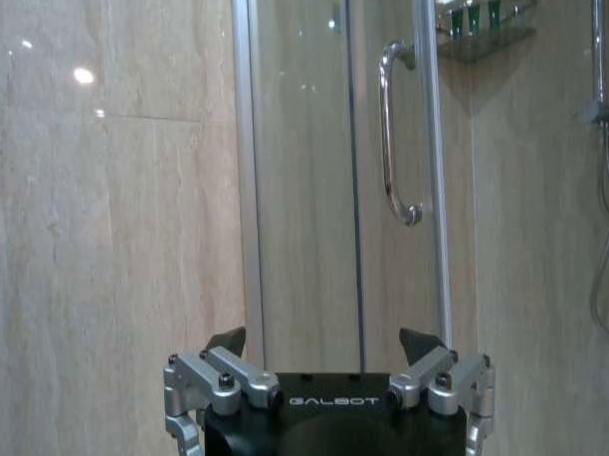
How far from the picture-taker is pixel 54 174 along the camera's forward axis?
0.590m

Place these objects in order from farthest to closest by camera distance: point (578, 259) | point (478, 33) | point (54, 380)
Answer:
1. point (478, 33)
2. point (578, 259)
3. point (54, 380)

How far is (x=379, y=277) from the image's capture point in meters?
0.397

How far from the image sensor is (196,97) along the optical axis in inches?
27.95

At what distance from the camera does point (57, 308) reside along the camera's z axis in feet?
1.941

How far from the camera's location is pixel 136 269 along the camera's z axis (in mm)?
652

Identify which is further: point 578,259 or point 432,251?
point 578,259

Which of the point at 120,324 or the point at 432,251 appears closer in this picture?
the point at 432,251

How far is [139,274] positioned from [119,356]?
12.5 centimetres

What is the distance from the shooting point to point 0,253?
0.557 m

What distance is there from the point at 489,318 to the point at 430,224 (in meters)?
0.977

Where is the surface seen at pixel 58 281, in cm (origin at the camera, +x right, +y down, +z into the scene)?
(-44.9, 7.4, 59.2)

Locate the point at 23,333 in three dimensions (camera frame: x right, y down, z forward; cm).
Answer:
(-49.4, 13.9, 57.1)

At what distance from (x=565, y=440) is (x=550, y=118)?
71.9 centimetres

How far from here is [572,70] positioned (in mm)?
891

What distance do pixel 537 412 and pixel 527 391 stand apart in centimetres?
5.0

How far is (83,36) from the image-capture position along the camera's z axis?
61.3 cm

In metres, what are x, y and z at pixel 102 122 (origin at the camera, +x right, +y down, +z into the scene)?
(-0.388, -0.153, 0.626)

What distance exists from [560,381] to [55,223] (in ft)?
4.334

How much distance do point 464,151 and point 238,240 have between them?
86.5cm

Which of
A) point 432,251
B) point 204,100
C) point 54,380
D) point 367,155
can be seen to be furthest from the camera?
point 204,100

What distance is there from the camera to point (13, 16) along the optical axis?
56.9 centimetres
